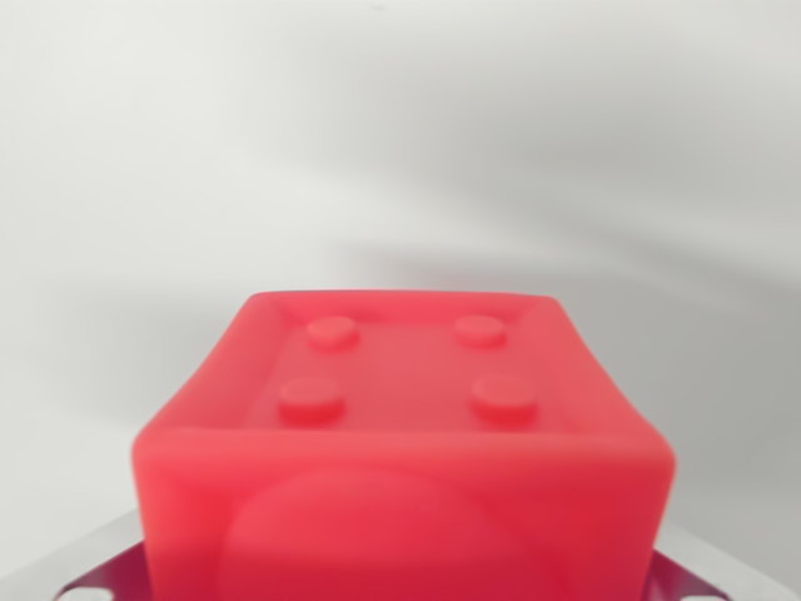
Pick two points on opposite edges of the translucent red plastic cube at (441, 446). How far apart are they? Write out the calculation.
Real span ~ 5.8 cm
Edges: (135, 446), (667, 446)
Span in pixels = 667 - 135 = 532 px
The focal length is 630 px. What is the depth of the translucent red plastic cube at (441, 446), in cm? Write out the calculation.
Distance from the camera = focal length * real span / span in pixels = 630 * 5.8 / 532 = 6.9 cm
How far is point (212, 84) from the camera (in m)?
0.159
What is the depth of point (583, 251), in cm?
17.0
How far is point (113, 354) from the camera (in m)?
0.180
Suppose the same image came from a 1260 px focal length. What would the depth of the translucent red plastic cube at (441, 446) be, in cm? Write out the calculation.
Distance from the camera = focal length * real span / span in pixels = 1260 * 5.8 / 532 = 13.7 cm
